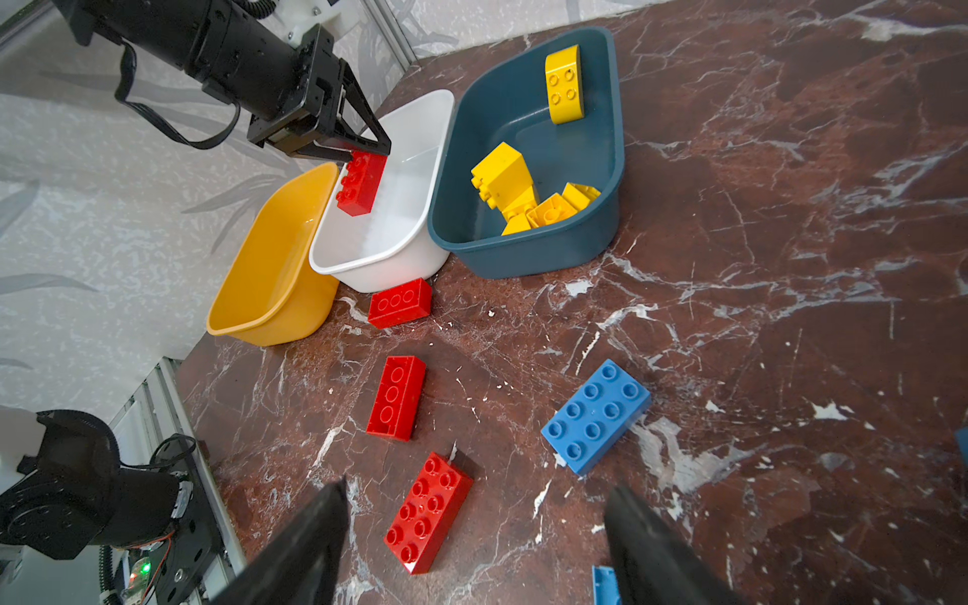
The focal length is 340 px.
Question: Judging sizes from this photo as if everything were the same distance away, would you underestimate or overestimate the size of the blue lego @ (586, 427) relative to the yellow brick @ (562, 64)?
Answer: overestimate

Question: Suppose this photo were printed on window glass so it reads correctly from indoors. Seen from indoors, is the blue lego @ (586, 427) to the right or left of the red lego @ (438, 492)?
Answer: right

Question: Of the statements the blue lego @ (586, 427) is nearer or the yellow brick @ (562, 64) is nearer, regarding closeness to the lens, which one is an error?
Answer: the yellow brick is nearer

